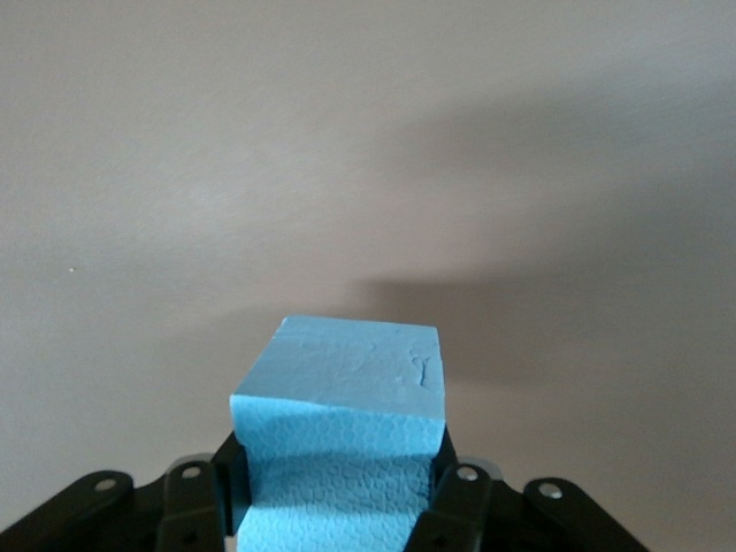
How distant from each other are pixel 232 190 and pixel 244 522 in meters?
0.151

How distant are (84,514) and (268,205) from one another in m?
0.155

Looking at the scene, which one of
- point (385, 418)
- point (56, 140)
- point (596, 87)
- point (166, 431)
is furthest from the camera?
point (166, 431)

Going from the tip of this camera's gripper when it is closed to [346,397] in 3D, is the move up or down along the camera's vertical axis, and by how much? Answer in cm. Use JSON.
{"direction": "up", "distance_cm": 2.8}

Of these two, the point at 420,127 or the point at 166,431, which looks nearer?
the point at 420,127

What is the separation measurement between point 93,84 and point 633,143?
0.257 m

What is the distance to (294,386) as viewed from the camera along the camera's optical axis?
0.133 meters

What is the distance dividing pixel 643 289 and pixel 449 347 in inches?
3.88

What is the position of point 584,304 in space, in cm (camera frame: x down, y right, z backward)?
(1.2, 10.6, -22.0)

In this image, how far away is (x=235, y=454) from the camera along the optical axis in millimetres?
127

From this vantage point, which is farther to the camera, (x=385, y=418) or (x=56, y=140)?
(x=56, y=140)

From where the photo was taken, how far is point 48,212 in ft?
0.771

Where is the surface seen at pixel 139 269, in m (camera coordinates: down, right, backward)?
(-0.006, -0.125, -0.238)

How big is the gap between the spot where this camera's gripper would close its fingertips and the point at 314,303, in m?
0.088

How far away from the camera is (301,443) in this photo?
0.428 feet

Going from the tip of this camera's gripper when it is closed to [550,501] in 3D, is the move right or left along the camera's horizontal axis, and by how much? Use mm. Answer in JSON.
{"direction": "right", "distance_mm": 52}

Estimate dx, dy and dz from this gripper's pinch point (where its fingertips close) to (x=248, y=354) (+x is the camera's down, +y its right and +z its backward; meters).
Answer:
(-0.022, -0.057, -0.081)

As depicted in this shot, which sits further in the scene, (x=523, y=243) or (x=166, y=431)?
(x=166, y=431)

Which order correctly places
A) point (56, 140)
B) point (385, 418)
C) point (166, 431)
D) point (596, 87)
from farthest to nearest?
point (166, 431) → point (56, 140) → point (596, 87) → point (385, 418)

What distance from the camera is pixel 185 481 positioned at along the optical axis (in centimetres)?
11.0

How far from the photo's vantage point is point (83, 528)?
0.093 metres

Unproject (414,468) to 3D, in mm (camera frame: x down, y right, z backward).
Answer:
(55, 12, -129)

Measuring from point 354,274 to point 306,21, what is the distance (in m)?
0.119

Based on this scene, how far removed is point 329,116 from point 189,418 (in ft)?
0.612

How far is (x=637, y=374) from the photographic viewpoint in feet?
0.743

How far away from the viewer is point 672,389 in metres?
0.226

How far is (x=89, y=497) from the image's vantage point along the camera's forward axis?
101mm
